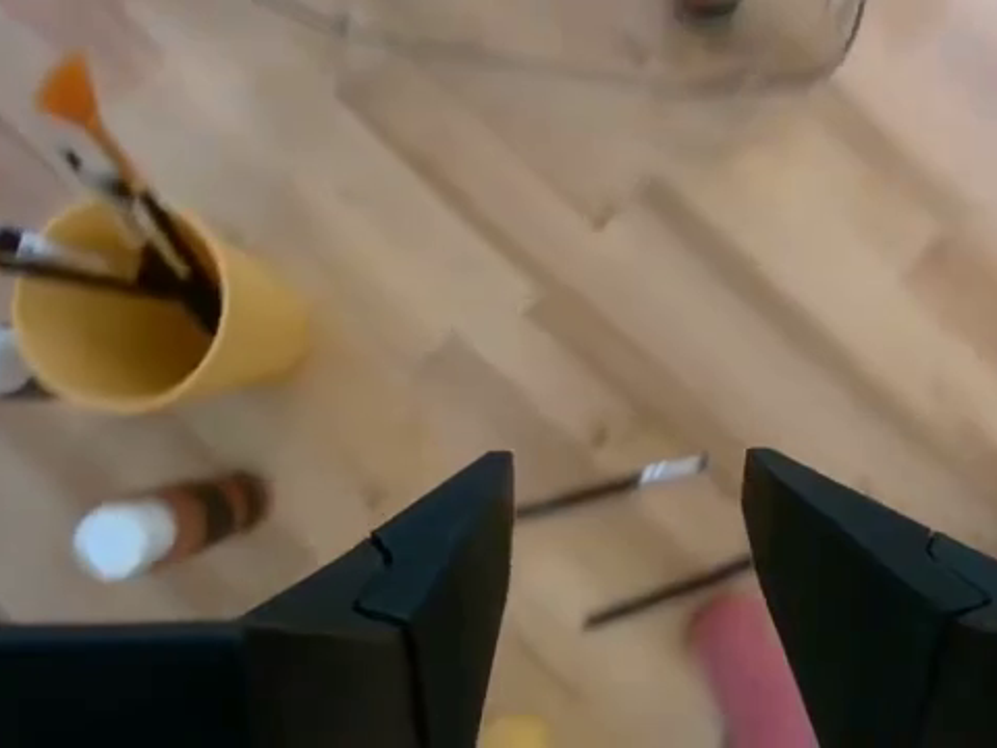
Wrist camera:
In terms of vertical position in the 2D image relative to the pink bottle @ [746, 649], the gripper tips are further up.
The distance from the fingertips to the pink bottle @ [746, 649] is 10.3 in.
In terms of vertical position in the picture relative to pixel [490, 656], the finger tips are further up.
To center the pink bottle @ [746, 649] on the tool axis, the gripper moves 2.8 in to the right and 7.4 in down.
